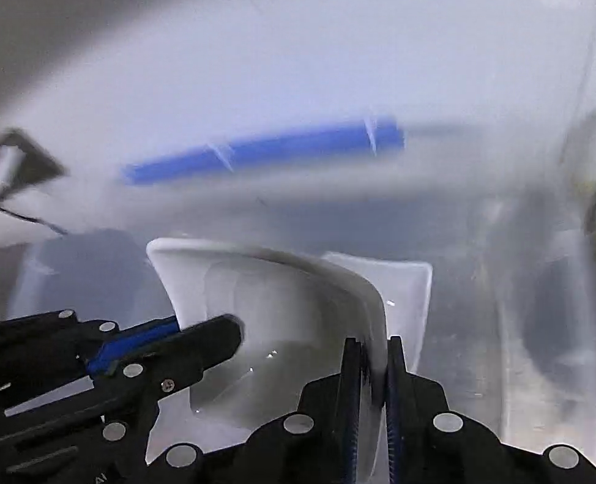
Tell me how much more distant point (x=508, y=369) is than point (x=569, y=482).

about 16.2 centimetres

How much distance separates the camera from point (x=91, y=304)?

about 38.8 centimetres

For point (x=224, y=390) and point (x=494, y=346), which is farther from the camera?

point (x=494, y=346)

